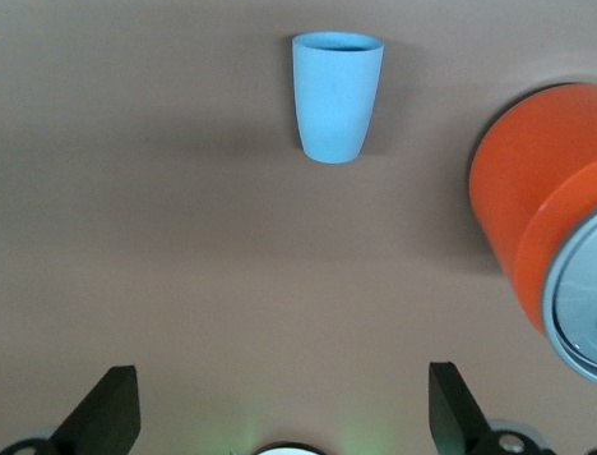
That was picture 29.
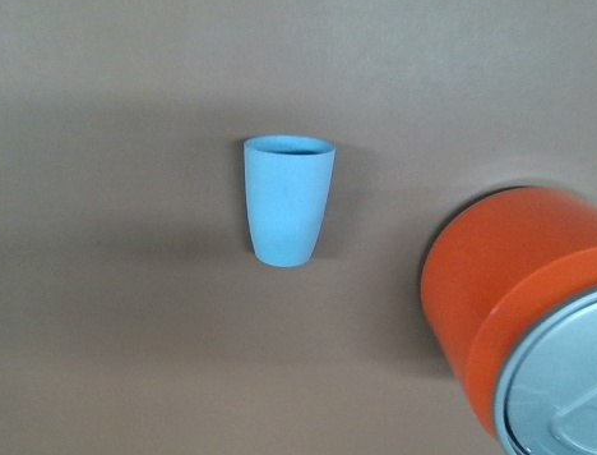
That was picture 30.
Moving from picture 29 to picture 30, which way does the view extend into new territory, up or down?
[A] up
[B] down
A

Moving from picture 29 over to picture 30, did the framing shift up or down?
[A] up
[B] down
A

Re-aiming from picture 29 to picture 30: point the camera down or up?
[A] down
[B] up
B

